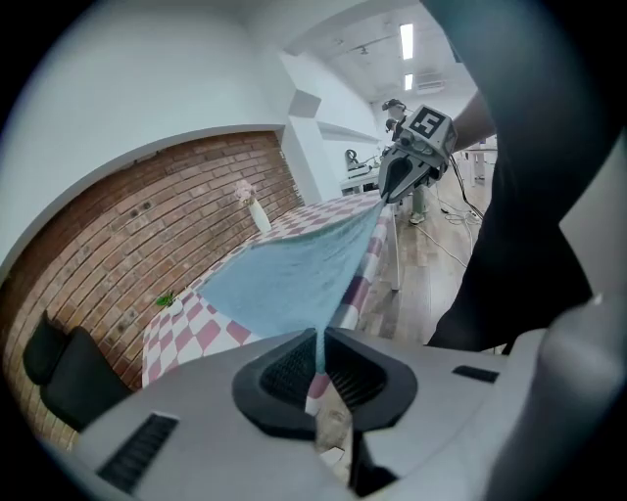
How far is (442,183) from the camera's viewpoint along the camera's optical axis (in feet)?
8.456

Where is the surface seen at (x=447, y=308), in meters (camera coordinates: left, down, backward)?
(-0.854, 0.360, -0.752)

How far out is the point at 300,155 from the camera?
1077 mm

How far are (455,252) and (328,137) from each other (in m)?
2.093

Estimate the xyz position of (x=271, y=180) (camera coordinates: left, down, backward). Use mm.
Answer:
(349, -571, -1053)

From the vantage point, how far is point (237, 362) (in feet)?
0.184

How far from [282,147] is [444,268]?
1708 millimetres

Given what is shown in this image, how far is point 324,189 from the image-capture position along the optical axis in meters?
1.277

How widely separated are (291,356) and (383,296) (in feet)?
3.790

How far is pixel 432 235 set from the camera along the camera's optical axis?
1.404 metres

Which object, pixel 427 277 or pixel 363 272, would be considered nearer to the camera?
pixel 363 272

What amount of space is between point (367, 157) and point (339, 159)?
63.48 inches

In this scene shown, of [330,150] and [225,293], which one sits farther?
[330,150]

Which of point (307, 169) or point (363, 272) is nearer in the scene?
point (363, 272)

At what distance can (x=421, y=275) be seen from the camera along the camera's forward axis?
106.2 centimetres

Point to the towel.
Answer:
(295,274)

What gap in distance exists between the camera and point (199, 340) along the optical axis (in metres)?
0.266

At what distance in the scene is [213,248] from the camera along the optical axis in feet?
2.394
